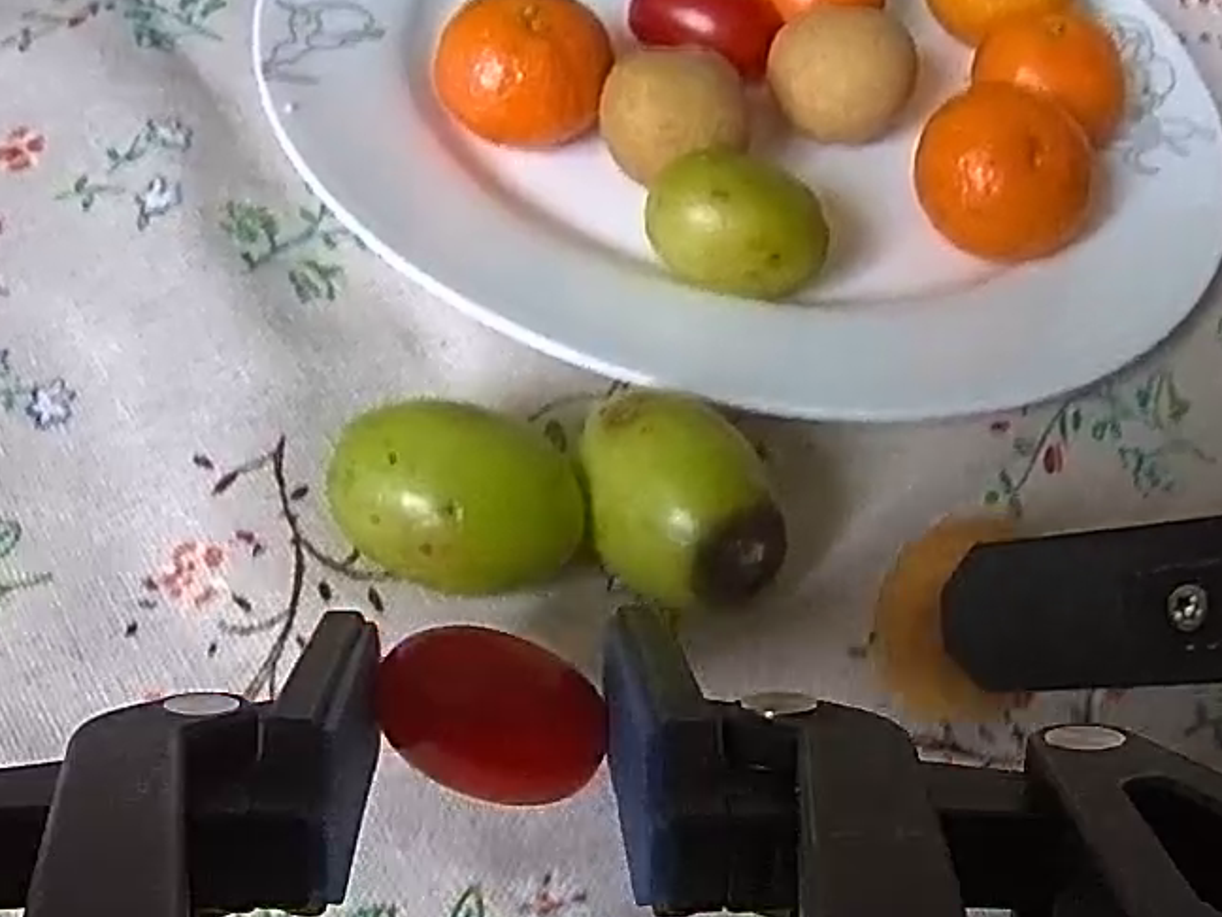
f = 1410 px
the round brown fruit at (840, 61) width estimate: 1.1 inches
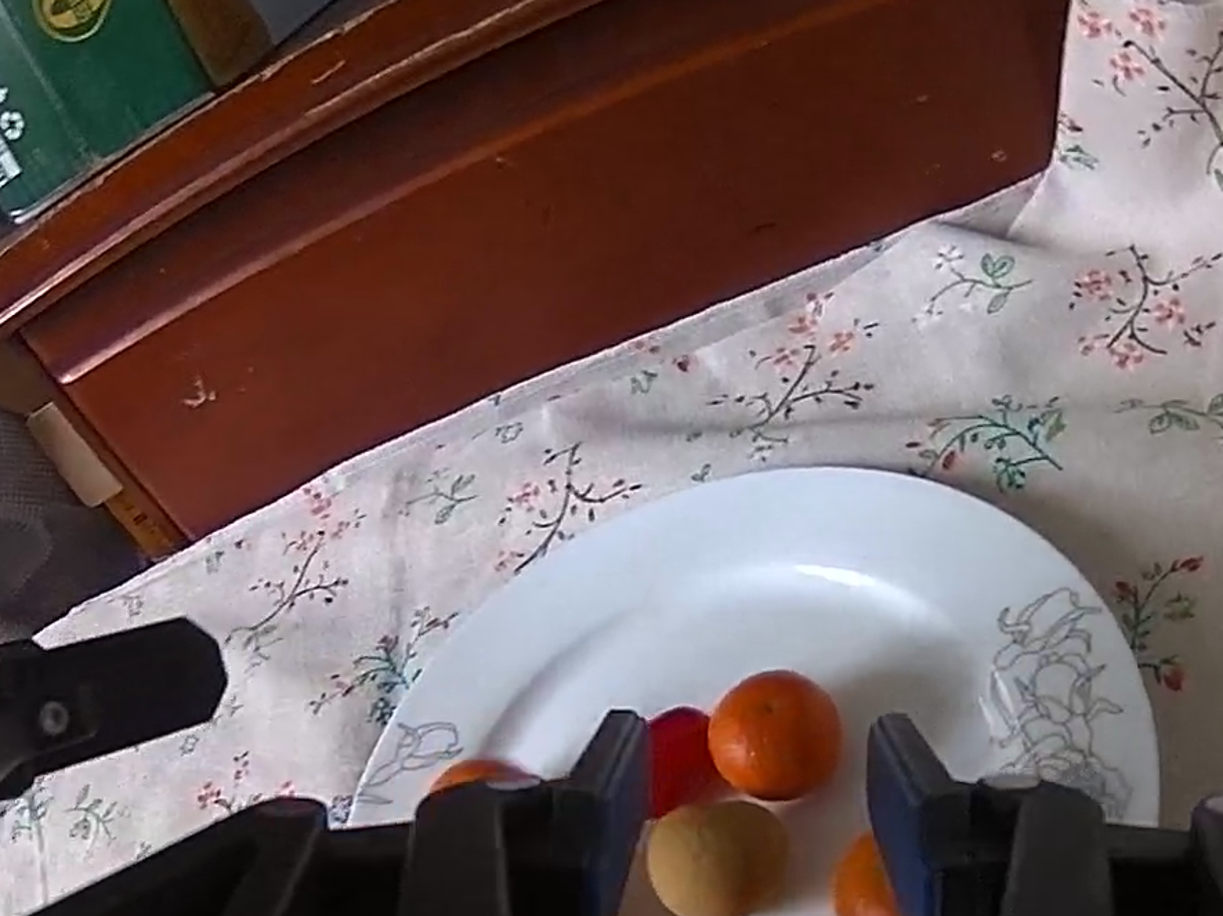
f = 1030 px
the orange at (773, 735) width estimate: 1.1 inches
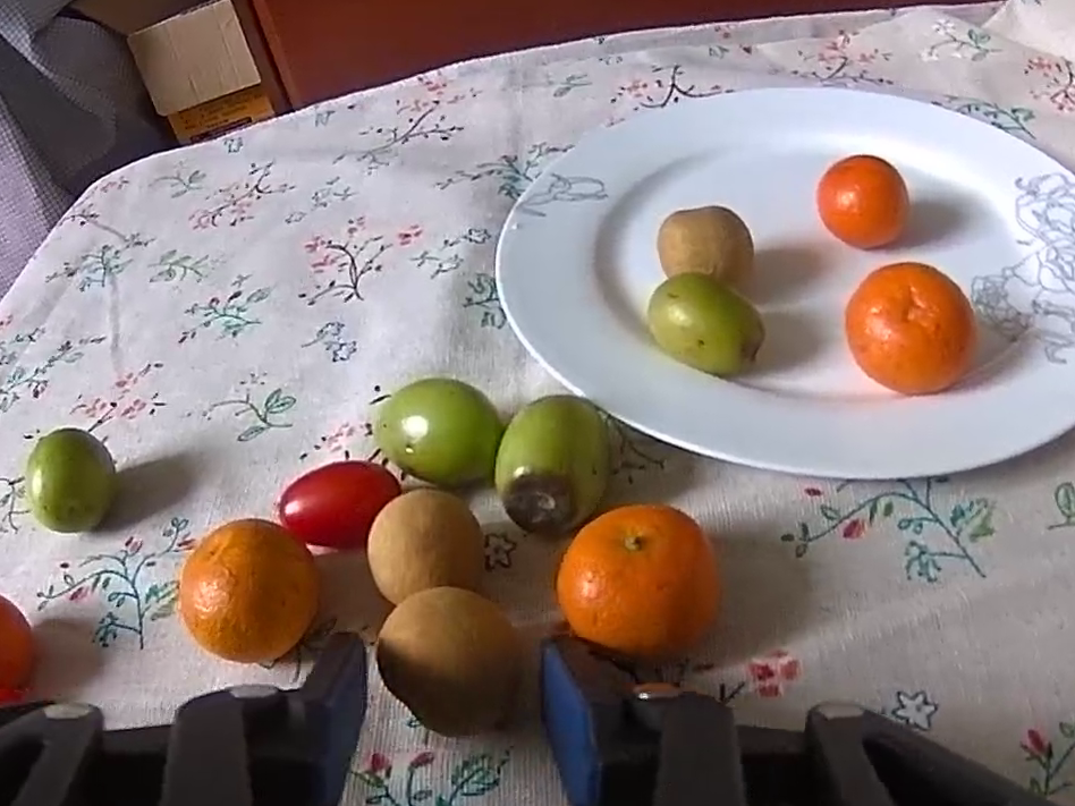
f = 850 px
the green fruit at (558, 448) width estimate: 1.0 inches
